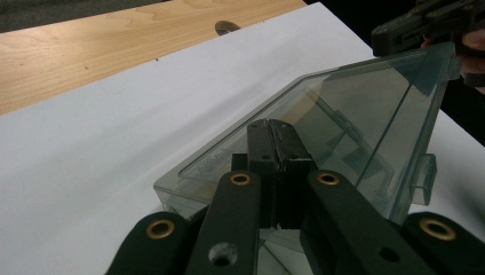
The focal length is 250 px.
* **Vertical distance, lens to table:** 20.3 cm
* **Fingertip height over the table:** 11.8 cm
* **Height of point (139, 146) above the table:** 0.0 cm
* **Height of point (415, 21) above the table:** 13.9 cm
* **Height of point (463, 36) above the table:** 14.5 cm
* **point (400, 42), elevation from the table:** 12.3 cm
